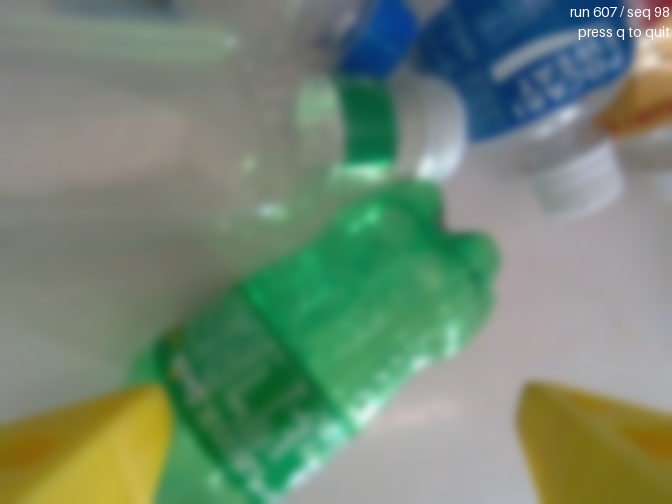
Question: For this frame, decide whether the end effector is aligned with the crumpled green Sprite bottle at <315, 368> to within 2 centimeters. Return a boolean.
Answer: true

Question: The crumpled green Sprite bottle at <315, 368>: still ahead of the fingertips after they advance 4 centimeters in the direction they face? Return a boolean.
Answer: false

